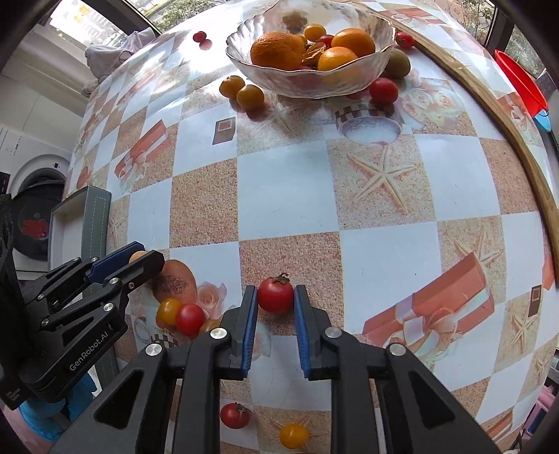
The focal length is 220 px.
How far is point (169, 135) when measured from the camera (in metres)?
0.18

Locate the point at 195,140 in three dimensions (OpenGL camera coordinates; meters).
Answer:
(-0.071, 0.088, -0.170)

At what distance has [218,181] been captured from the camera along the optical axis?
0.16m

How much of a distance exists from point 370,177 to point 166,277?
0.567ft

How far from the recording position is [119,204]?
19.7 cm

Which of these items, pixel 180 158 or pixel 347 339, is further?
pixel 180 158

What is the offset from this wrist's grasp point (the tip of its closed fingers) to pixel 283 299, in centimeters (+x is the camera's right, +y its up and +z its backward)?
(0.4, 0.3, 1.4)

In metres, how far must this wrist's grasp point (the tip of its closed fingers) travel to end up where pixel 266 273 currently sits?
0.02

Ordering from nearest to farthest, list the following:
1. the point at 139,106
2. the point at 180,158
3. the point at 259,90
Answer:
the point at 259,90 → the point at 180,158 → the point at 139,106

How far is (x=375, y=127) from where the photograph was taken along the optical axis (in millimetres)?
125

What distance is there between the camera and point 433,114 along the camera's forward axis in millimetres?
110

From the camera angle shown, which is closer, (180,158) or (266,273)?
(266,273)

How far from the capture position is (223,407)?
125 mm

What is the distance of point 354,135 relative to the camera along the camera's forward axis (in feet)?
0.42

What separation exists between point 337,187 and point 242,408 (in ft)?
0.57

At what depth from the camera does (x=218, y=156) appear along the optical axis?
0.16 metres

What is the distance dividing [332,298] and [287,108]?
0.469 ft

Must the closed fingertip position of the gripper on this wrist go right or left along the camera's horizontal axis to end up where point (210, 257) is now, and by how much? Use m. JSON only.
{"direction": "left", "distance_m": 0.047}

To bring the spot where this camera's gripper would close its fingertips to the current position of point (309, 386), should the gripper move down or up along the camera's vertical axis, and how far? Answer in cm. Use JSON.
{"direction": "down", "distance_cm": 6.5}

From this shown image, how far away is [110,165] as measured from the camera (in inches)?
8.51

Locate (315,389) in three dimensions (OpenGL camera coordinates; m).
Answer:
(0.028, -0.103, -0.119)

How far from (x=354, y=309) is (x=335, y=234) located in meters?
0.05

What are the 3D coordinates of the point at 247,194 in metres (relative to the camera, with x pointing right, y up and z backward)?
(-0.019, 0.031, -0.147)

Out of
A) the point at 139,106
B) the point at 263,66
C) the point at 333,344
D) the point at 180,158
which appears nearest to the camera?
the point at 333,344

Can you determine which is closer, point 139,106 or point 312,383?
point 312,383

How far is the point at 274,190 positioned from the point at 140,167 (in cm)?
16.0

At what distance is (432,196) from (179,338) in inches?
8.60
